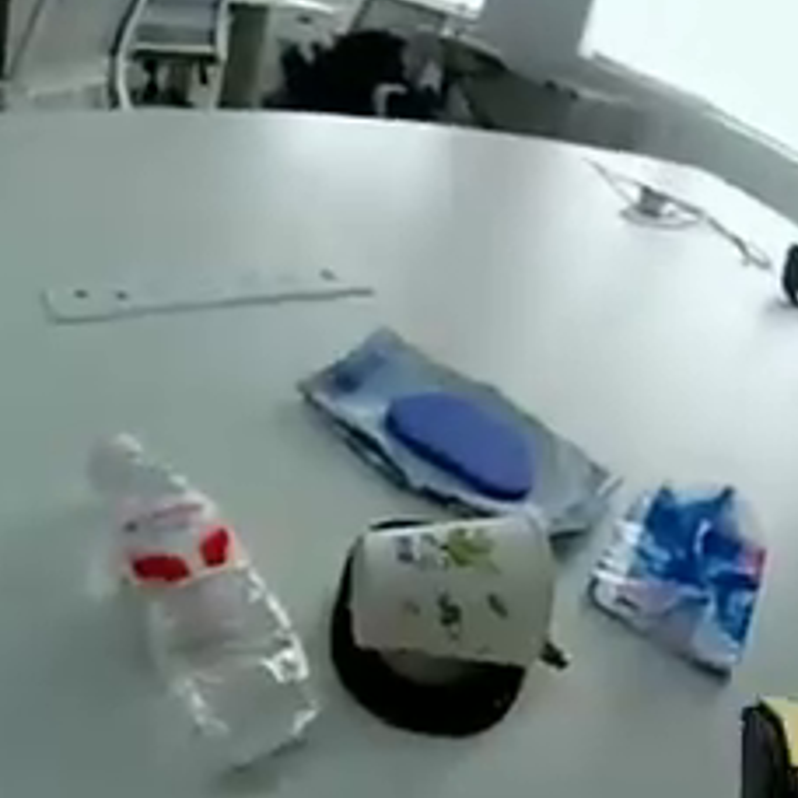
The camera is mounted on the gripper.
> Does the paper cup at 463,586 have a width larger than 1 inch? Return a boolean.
True
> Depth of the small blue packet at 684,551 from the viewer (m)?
I'd say 0.421 metres.
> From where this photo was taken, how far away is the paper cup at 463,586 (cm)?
The camera is 30.4 centimetres from the paper cup at 463,586.
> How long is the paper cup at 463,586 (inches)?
Somewhere around 3.4 inches.
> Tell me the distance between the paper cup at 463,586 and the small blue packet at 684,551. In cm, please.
~21.2 centimetres
